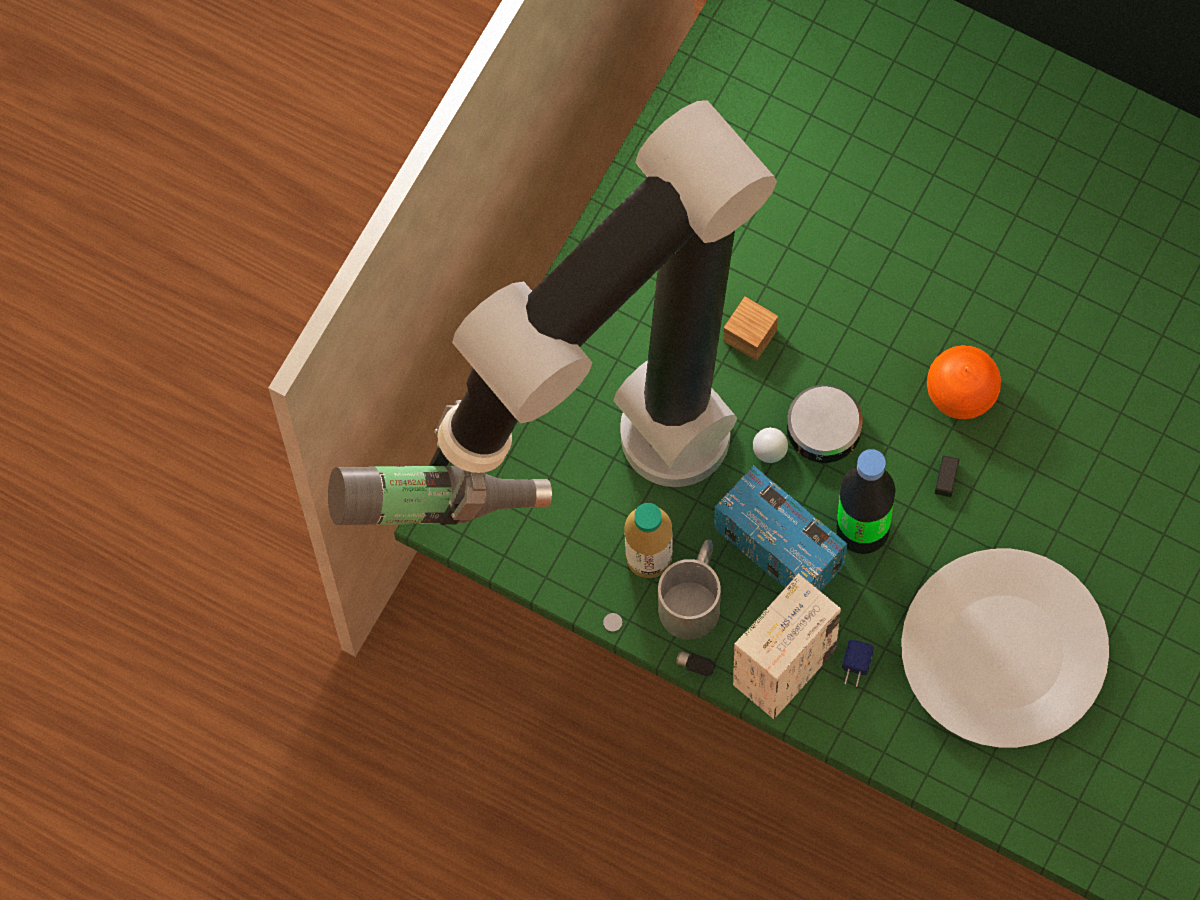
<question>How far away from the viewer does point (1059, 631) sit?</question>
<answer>4.66 m</answer>
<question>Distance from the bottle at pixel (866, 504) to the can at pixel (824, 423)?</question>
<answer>0.19 m</answer>
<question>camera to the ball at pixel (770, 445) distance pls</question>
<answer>4.70 m</answer>
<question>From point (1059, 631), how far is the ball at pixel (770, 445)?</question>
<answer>0.38 m</answer>
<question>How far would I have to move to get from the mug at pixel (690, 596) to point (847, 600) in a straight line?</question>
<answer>0.18 m</answer>
